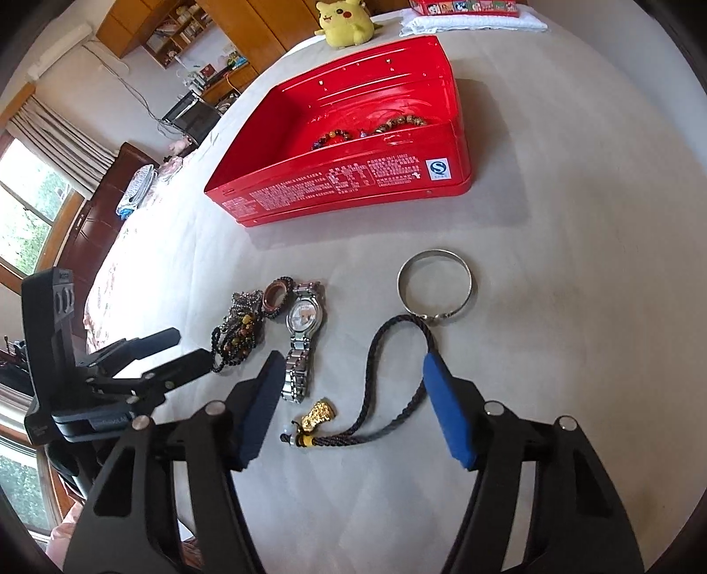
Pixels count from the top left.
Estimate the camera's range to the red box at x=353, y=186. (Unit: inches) Seen from the camera, the red box at x=353, y=186 lies at a depth of 7.9 in.
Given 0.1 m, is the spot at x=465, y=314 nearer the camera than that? No
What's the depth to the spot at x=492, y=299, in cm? From where the picture was taken, the spot at x=492, y=299 is about 15.1 cm away.
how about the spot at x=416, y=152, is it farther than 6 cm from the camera Yes
